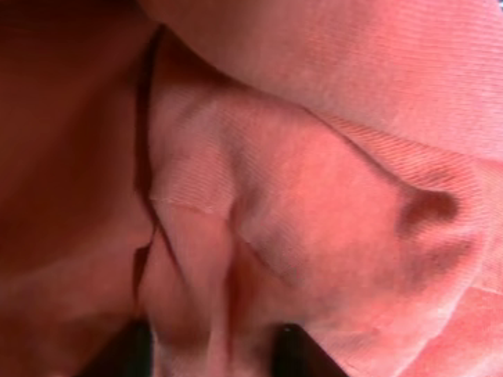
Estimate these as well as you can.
tool-frame planar TCP move to the red cloth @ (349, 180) (cm; count right and down as positive): 3, -4
